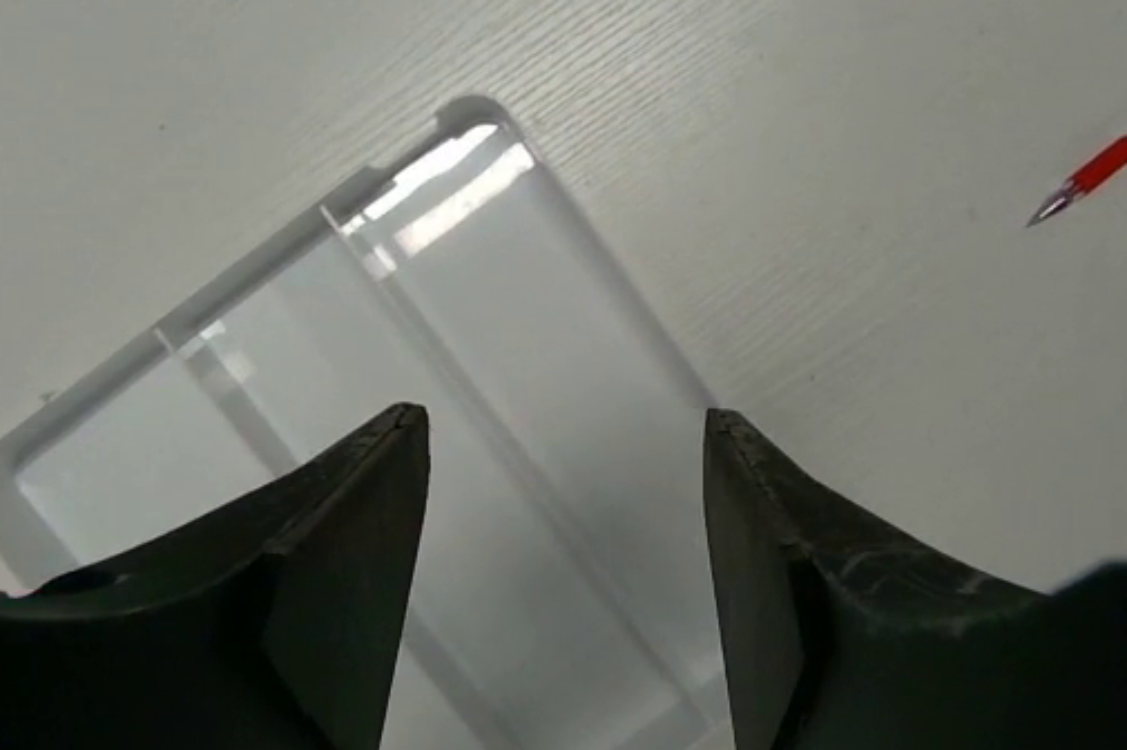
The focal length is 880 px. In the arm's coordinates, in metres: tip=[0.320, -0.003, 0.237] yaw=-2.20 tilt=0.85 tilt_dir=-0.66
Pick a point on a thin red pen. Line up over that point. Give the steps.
Thin red pen: pixel (1123, 152)
Where the gripper would land: (568, 348)
Offset right in the image ≈ 0.242 m
Offset up in the image ≈ 0.084 m
Image right, in the arm's axes = (cos(yaw), sin(yaw)) = (cos(-2.20), sin(-2.20)) = (-0.589, -0.808)
Image up, in the arm's axes = (-sin(yaw), cos(yaw)) = (0.808, -0.589)
Move = offset right × image right + offset up × image up = 0.242 × (-0.589, -0.808) + 0.084 × (0.808, -0.589) = (-0.075, -0.245) m
Goal = tip + move = (0.320, -0.003) + (-0.075, -0.245) = (0.245, -0.248) m
Distance to move = √((-0.075)² + (-0.245)²) = 0.256 m
Lined up before the move (within 0.02 m)? 0.256 ≥ 0.02, so no
